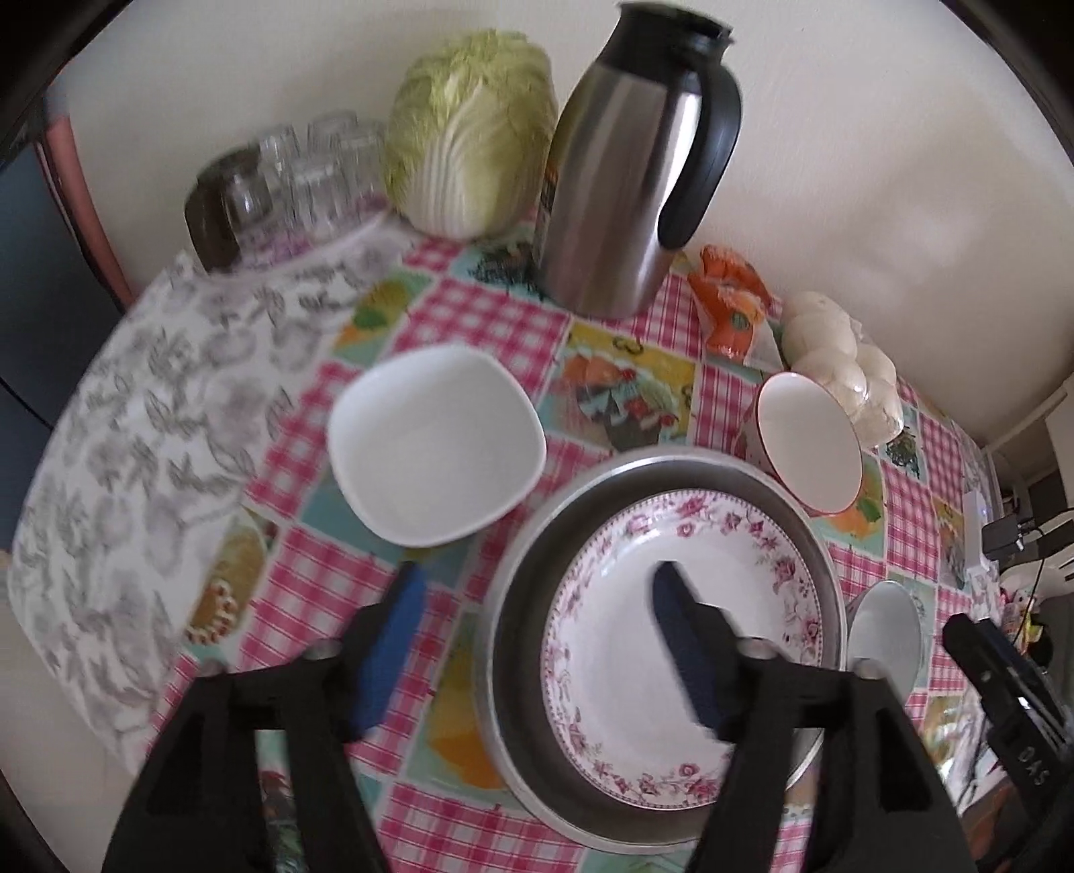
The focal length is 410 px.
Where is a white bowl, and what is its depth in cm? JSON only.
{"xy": [436, 443], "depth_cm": 26.6}
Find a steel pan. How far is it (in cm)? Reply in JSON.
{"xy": [520, 604], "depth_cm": 18.2}
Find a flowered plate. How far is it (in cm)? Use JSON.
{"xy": [617, 655], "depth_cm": 20.6}
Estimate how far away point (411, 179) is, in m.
0.28
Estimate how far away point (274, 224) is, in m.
0.34
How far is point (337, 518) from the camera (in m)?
0.24
